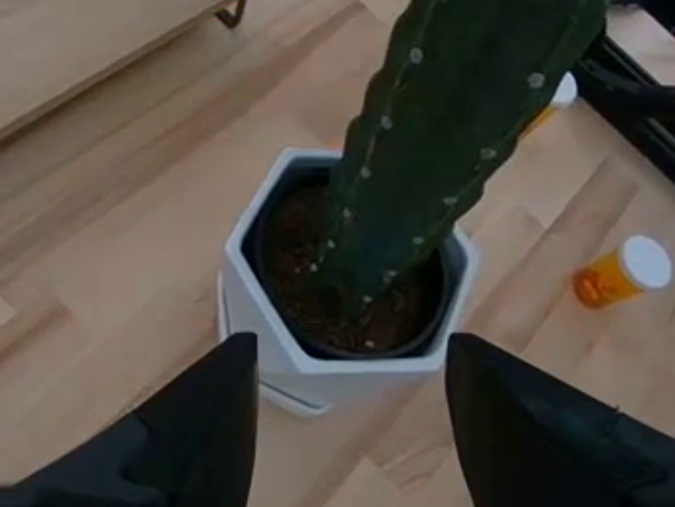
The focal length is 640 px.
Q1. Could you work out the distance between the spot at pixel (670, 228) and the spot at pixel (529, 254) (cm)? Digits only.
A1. 18

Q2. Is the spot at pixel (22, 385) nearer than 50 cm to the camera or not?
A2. yes

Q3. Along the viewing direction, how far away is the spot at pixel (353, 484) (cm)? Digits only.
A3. 44

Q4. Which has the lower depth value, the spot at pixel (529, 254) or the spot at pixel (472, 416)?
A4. spot at pixel (472, 416)

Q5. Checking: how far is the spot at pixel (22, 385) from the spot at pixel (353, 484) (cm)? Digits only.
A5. 23

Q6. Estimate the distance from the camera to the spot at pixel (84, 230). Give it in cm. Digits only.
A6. 45

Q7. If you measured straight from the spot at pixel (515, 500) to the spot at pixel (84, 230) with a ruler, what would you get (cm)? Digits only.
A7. 42

